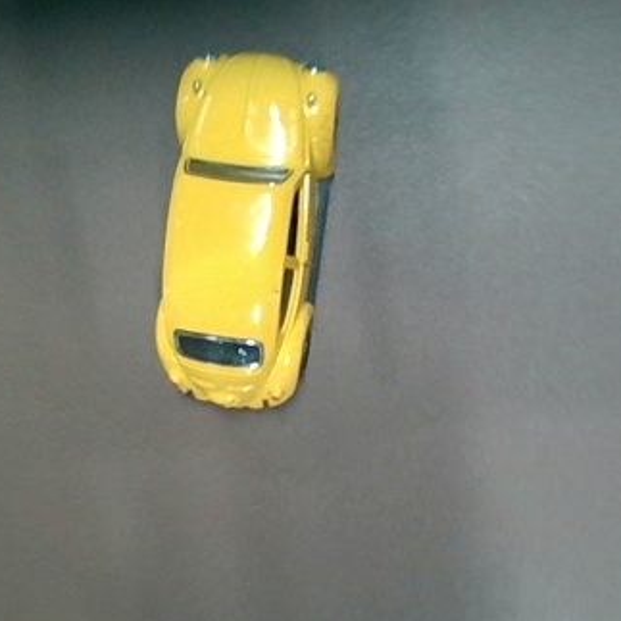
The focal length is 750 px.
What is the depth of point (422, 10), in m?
0.23
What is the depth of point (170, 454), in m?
0.25
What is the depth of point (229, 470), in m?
0.25
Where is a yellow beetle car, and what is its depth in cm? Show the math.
Position in the image: (254, 114)
Endpoints: (230, 407), (262, 54)
Apparent size = sqrt((262 - 230)^2 + (407 - 54)^2) = 354 px
True size: about 10.4 cm
Depth = focal length * true size / apparent size = 750 * 10.4 / 354 = 22.0 cm
